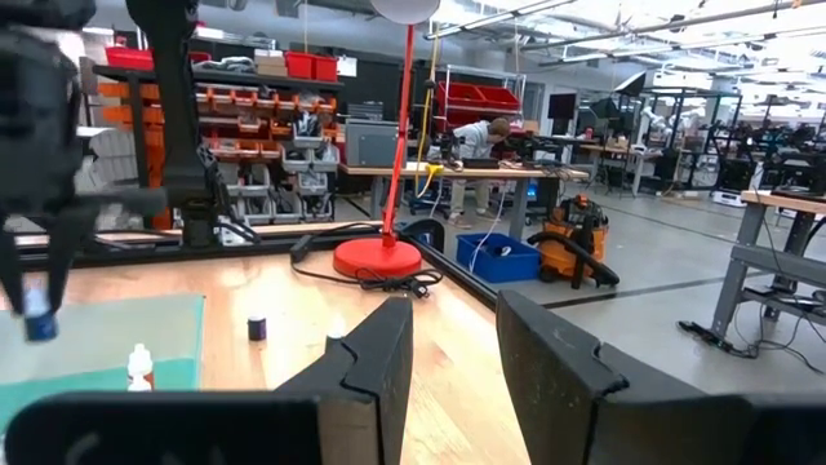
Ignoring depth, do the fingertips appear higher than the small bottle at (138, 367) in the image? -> Yes.
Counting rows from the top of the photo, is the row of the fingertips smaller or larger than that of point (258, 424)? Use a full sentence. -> The row number is smaller for the fingertips.
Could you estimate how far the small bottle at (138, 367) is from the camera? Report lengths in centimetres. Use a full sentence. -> Along the camera's viewing axis, the small bottle at (138, 367) is 34.1 cm out.
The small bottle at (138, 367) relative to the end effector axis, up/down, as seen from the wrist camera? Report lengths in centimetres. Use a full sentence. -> Seen from the wrist camera, the small bottle at (138, 367) sits off the gripper axis vertically, at 16.7 cm down.
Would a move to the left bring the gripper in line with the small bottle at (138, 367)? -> yes
